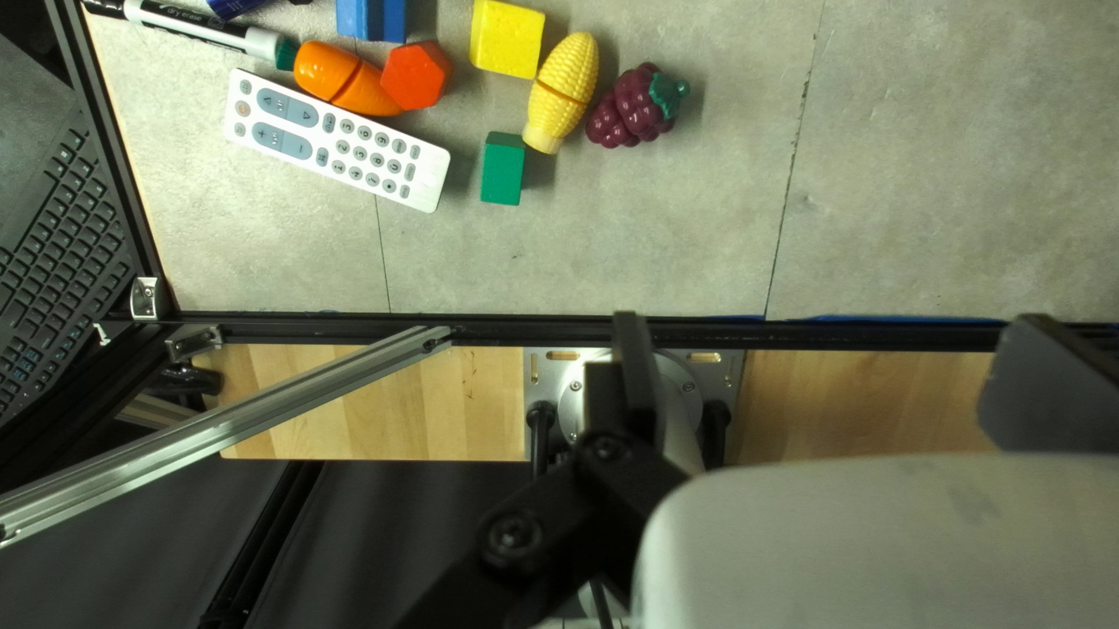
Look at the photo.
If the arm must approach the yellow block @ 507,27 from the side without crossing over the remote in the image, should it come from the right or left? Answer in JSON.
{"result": "right"}
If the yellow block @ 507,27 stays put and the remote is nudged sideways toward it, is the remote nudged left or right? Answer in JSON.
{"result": "right"}
